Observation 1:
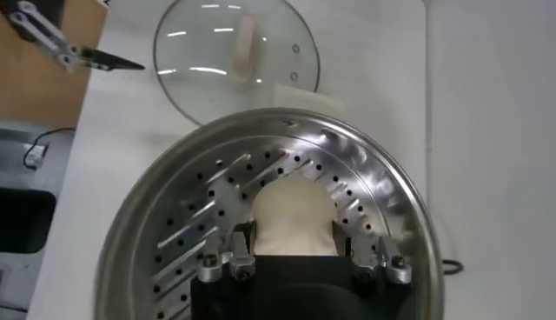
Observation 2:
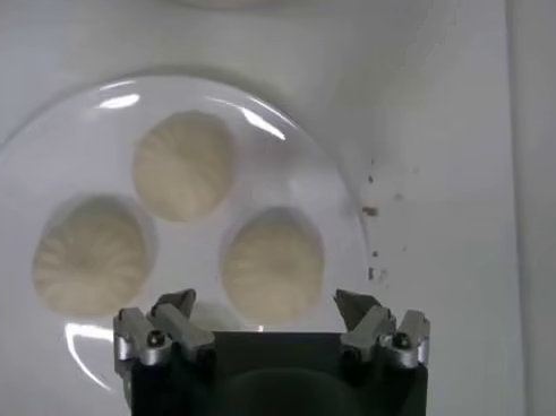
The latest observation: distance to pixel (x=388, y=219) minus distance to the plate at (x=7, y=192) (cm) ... 7.0
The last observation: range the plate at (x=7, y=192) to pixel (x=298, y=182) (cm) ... 22.3
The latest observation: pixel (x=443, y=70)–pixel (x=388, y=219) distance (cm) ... 14.7
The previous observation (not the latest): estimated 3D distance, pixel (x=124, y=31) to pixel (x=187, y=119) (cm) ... 18.1
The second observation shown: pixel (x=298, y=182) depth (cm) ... 30.9
